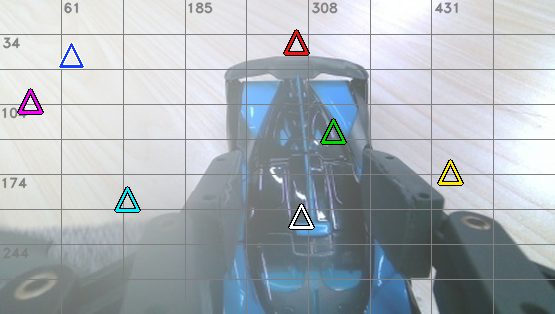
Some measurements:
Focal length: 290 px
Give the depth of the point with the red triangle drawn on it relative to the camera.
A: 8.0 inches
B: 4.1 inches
A
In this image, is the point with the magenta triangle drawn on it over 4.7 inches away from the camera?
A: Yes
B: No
A
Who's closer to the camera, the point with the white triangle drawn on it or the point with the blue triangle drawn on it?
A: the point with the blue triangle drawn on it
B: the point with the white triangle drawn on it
B
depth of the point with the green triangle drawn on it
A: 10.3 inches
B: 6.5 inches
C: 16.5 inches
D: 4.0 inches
D
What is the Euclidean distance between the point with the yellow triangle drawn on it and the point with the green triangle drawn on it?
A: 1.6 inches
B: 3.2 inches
B
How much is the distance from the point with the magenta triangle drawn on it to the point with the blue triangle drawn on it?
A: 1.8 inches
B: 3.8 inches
A
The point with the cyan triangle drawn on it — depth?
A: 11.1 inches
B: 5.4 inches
B
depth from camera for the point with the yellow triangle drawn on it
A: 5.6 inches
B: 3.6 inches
A
